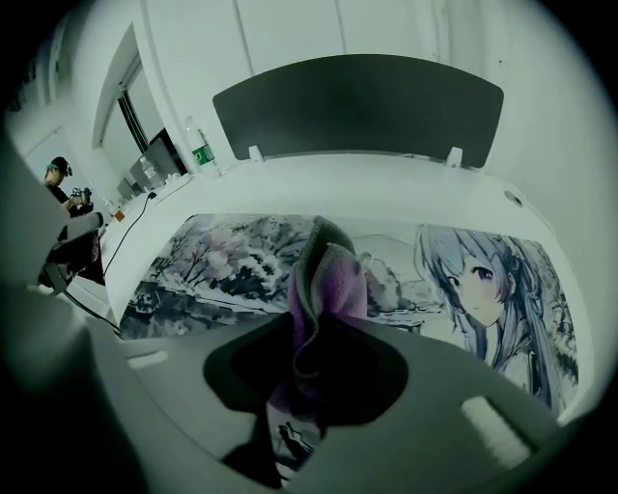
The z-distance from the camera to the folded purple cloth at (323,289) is 0.105 meters.
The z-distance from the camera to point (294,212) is 0.231 meters.
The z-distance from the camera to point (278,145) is 0.393 meters.
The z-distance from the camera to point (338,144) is 0.354 meters.
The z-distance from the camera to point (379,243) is 0.168 meters.
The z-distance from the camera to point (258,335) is 0.065 meters.
